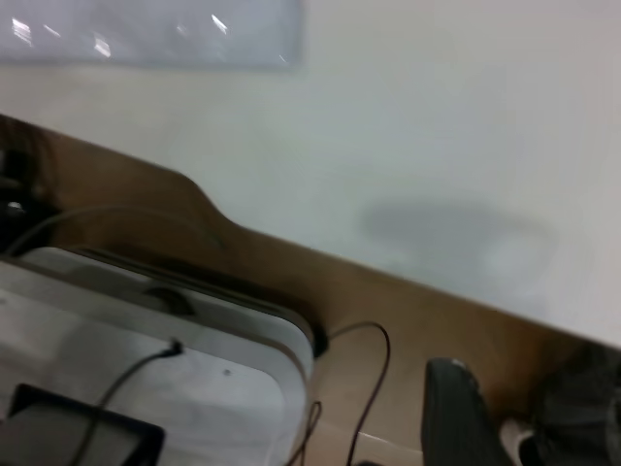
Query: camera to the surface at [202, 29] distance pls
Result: 45.2 cm
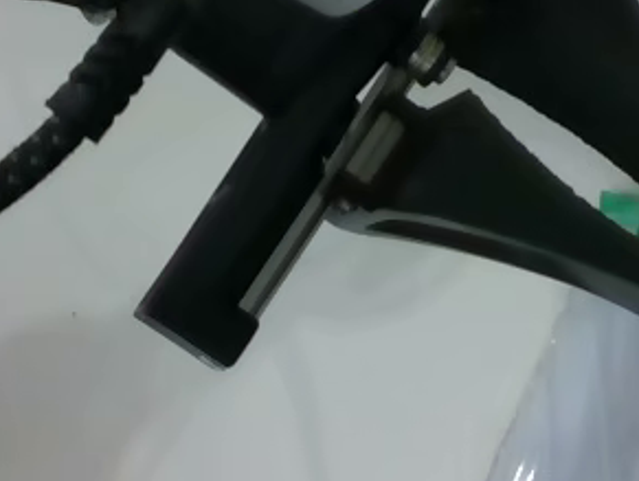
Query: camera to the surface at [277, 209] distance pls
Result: 22.6 cm
